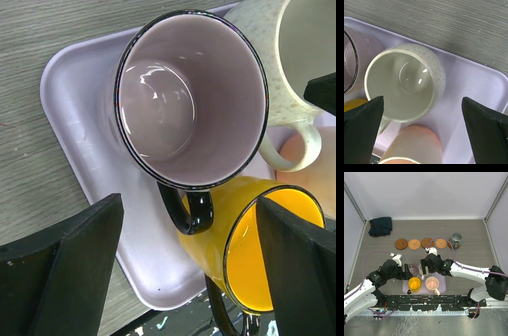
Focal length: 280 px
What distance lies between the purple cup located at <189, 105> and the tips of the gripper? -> 0.098 meters
